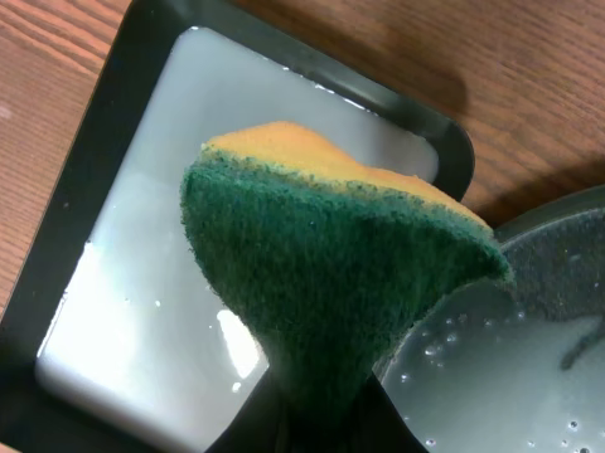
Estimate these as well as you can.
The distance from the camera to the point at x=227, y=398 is 0.265 meters.
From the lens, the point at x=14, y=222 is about 0.263 meters away.
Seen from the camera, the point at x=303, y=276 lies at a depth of 0.065 meters.
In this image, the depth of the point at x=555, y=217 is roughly 0.223 meters.
